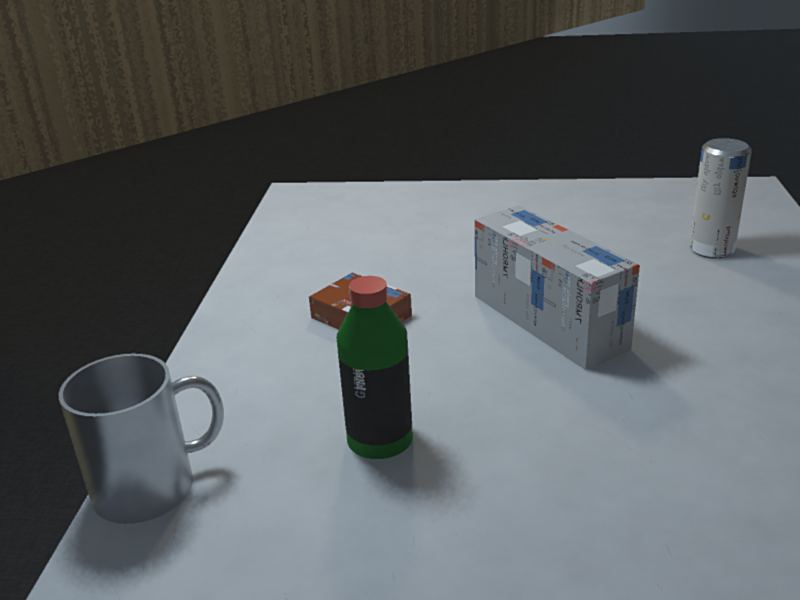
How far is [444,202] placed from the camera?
1.197 metres

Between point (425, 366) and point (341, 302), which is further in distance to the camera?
point (341, 302)

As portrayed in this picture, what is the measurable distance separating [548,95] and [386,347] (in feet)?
11.788

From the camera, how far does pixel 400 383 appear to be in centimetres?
69.5

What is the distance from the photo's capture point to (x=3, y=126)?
3.337 metres

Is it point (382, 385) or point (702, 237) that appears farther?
point (702, 237)

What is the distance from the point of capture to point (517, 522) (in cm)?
64.9

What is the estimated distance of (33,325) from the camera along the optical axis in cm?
236.9

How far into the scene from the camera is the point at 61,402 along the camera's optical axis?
634 mm

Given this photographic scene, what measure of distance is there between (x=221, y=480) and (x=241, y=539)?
0.074m

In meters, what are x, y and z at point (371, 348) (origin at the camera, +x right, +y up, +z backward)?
(-0.023, -0.038, -0.669)

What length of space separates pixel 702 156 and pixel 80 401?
0.714 meters

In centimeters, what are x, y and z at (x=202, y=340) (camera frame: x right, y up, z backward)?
(-21.2, -4.3, -90.5)

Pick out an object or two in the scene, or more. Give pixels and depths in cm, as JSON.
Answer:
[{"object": "bottle", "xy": [374, 373], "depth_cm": 67.8}, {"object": "box", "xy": [556, 285], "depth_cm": 81.9}]

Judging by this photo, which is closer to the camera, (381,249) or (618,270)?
(618,270)

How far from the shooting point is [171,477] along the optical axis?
26.41 inches

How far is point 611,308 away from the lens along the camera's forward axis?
80.3cm

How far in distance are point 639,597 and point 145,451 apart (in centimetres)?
37.6
